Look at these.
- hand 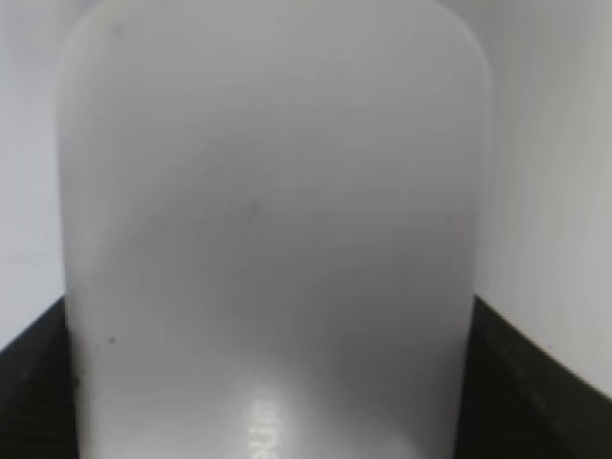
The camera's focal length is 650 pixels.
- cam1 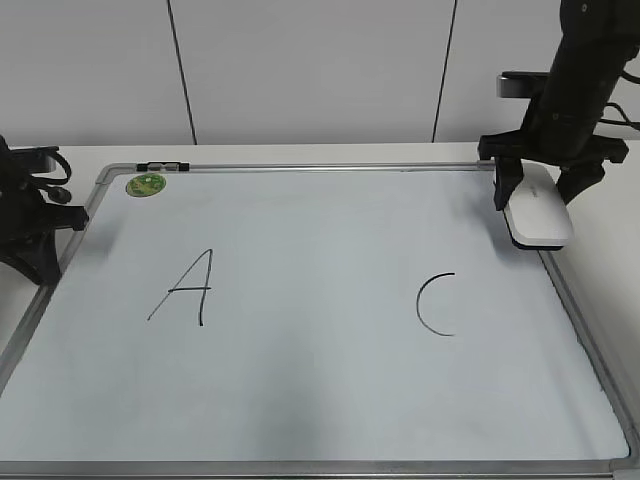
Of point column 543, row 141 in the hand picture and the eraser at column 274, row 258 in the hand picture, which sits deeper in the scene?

Point column 543, row 141 in the hand picture

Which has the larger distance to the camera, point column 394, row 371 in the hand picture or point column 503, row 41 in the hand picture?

Point column 503, row 41 in the hand picture

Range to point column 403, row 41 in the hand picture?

9.0 cm

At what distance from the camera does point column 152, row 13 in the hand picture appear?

8.8 cm

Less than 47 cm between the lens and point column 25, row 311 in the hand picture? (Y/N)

Y

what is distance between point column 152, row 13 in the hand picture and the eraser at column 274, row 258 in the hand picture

3.9 cm

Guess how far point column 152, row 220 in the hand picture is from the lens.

9.6 cm

